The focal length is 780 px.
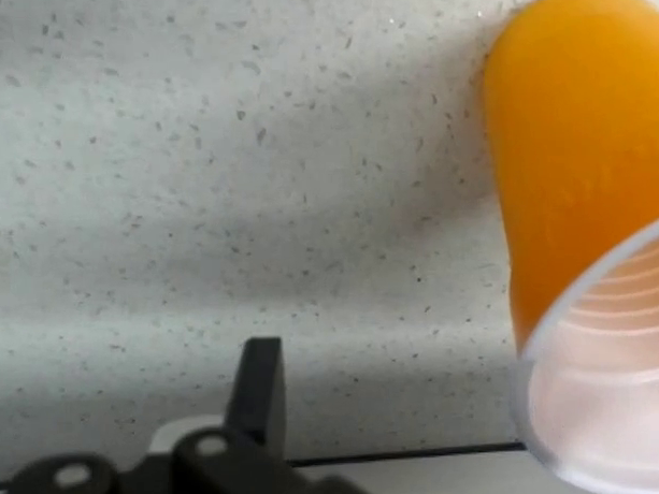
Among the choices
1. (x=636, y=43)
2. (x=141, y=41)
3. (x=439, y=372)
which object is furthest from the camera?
(x=439, y=372)

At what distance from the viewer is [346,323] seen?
30.3 cm

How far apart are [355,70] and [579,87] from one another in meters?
0.080

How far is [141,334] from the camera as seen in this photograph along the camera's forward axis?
0.298 meters

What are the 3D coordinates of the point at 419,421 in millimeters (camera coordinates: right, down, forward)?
(40, 78, 344)

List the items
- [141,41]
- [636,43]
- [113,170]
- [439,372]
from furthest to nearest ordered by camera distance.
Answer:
[439,372], [113,170], [141,41], [636,43]

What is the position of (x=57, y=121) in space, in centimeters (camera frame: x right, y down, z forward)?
(-8.1, -3.7, 23.9)

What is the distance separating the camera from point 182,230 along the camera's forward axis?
0.880ft

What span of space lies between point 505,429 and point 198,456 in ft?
0.885

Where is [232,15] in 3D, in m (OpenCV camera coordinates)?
(-0.027, -0.064, 0.221)

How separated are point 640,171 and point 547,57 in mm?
67

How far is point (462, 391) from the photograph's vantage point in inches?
13.12

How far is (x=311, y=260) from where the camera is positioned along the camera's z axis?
0.921 feet

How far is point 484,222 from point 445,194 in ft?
0.064

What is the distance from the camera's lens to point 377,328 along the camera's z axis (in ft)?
1.002

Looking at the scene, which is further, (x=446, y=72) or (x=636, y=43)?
(x=446, y=72)

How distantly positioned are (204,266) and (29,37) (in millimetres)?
95

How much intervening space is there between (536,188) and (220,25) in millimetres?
109

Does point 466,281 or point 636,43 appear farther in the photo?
point 466,281

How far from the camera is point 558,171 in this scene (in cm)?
15.6

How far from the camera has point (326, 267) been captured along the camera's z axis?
0.283 m

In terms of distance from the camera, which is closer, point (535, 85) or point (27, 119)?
point (535, 85)

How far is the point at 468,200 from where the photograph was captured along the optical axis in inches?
10.56
